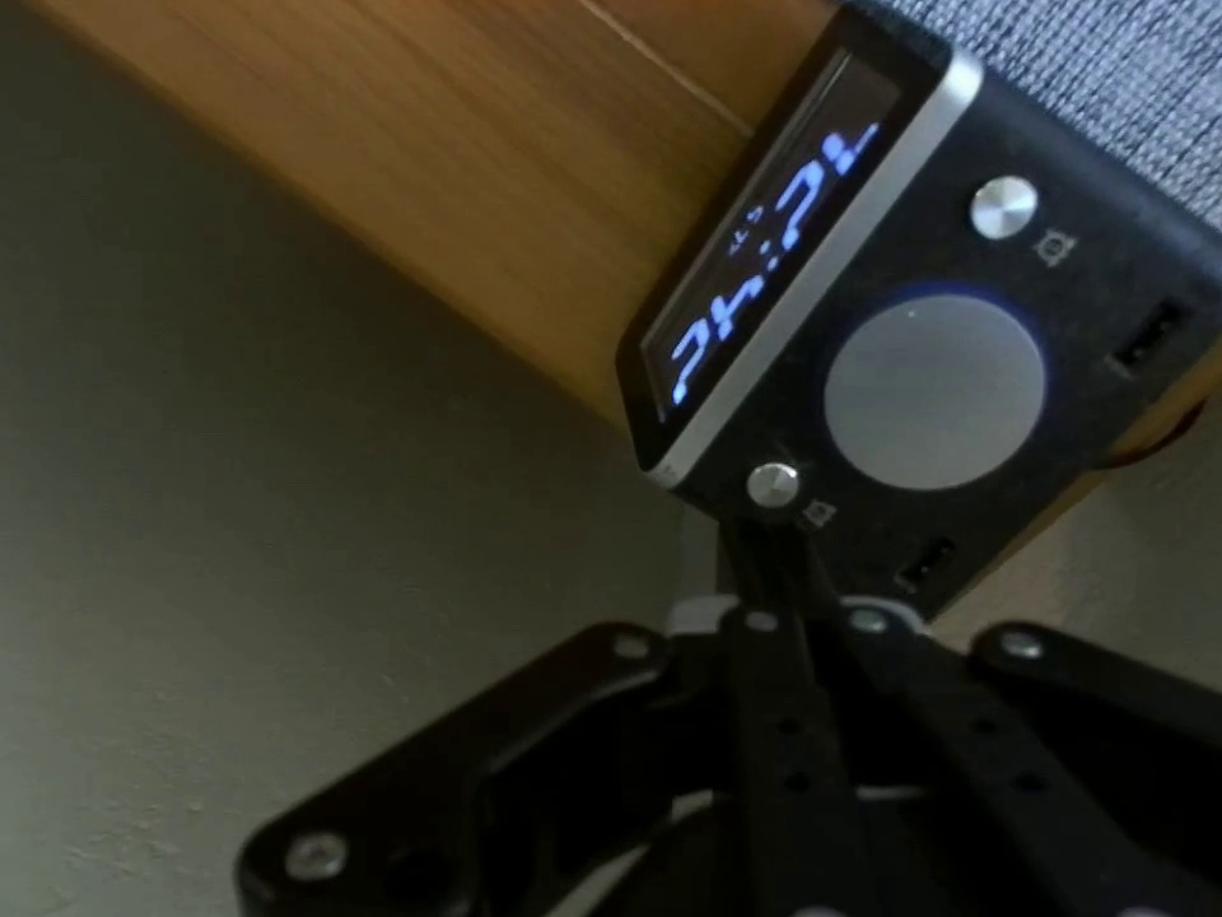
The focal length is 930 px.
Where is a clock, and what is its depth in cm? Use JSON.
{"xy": [909, 320], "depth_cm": 16.8}
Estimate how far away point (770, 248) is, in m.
0.192
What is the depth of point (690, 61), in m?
0.216
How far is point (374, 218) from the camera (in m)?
0.240
